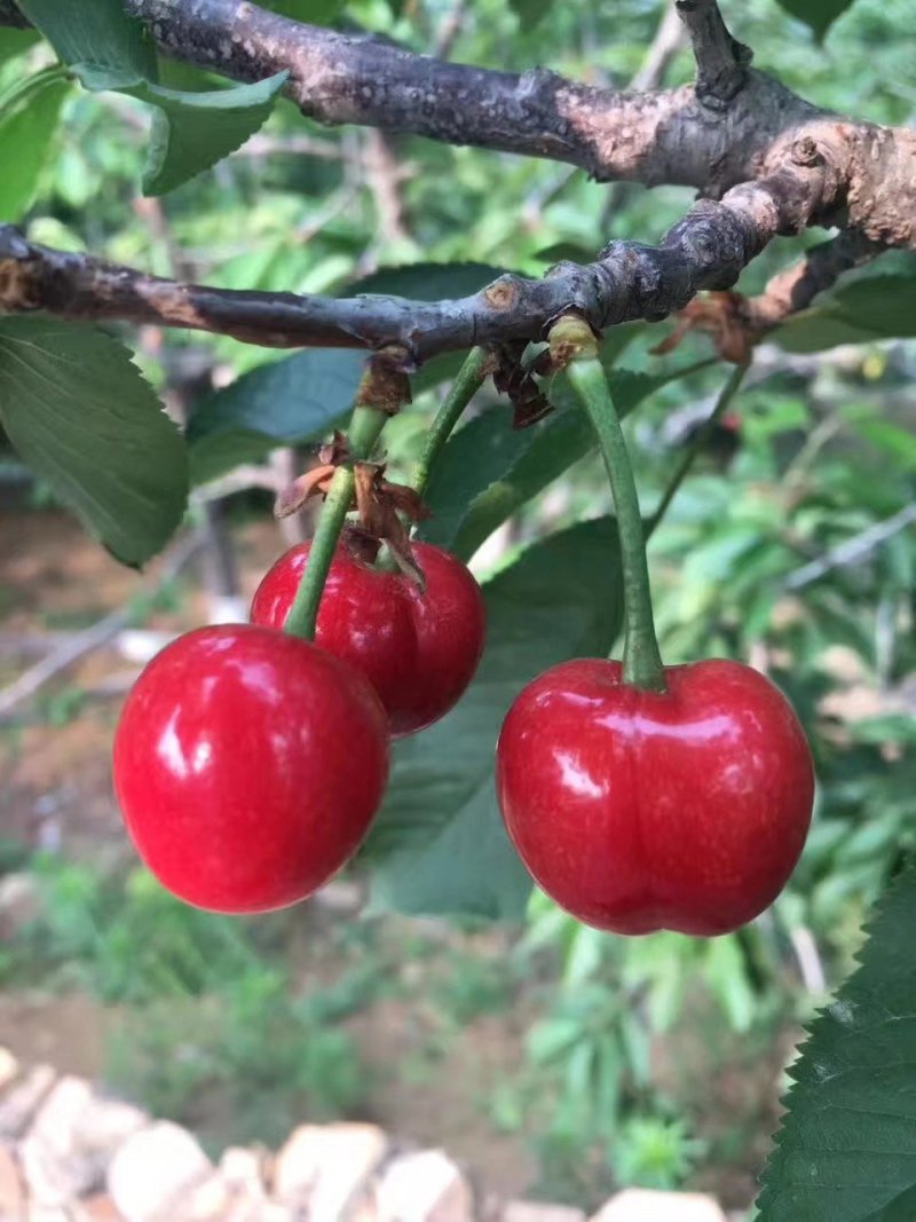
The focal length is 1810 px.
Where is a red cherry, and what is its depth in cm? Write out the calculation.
Location: (656, 794)
Edges: (497, 766), (810, 820)
Size in the image = √((810 − 497)² + (820 − 766)²) = 318 px
True size ≈ 2.2 cm
Distance = focal length × true size ÷ size in the image = 1810 × 2.2 ÷ 318 = 12.5 cm
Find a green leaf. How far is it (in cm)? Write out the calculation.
Location: (458, 749)
Edges: (407, 911), (586, 522)
Size in the image = √((586 − 407)² + (911 − 522)²) = 428 px
True size ≈ 4.5 cm
Distance = focal length × true size ÷ size in the image = 1810 × 4.5 ÷ 428 = 19.0 cm
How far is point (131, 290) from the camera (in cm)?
9.7
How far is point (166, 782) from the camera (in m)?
0.12
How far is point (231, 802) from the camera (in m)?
0.12
